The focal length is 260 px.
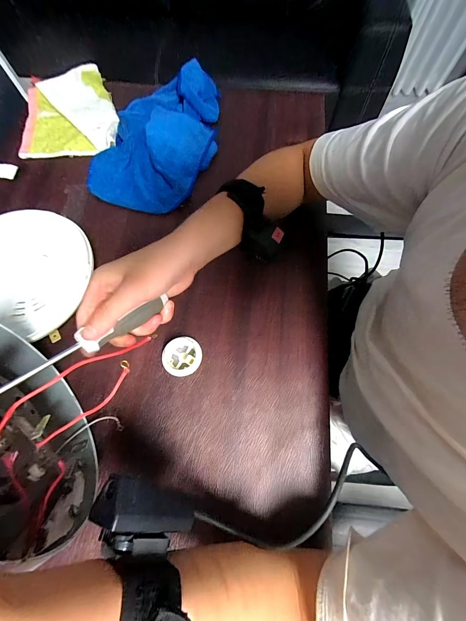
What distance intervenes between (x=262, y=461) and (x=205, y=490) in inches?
2.67

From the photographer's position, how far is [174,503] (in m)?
0.272

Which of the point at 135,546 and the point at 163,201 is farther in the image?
the point at 163,201

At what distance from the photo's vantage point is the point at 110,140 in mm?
438

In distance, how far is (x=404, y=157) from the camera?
0.230 meters

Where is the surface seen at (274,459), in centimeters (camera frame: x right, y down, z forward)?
(4.6, 16.6, 29.0)

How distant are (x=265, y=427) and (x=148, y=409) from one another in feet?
0.461

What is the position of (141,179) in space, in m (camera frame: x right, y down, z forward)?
(-0.148, -0.212, 0.419)

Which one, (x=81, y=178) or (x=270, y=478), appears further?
(x=81, y=178)

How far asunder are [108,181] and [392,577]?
553mm

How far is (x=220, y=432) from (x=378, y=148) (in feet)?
1.109

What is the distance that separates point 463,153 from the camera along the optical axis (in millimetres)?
189

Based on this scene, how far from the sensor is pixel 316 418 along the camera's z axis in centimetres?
30.5

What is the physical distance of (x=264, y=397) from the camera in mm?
315

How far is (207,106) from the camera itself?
1.579ft

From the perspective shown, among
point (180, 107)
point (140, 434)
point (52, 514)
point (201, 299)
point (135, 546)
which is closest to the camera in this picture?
point (135, 546)

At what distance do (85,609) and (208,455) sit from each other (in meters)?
0.173

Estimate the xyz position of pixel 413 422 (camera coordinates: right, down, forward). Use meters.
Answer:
(0.152, 0.095, 0.219)

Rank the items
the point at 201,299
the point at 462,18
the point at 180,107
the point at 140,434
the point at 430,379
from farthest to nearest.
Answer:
the point at 462,18 → the point at 180,107 → the point at 201,299 → the point at 140,434 → the point at 430,379

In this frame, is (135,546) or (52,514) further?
(52,514)

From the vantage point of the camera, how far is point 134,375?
0.323m

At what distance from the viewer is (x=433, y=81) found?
185.3 centimetres

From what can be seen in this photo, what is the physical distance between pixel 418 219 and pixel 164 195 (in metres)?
0.346
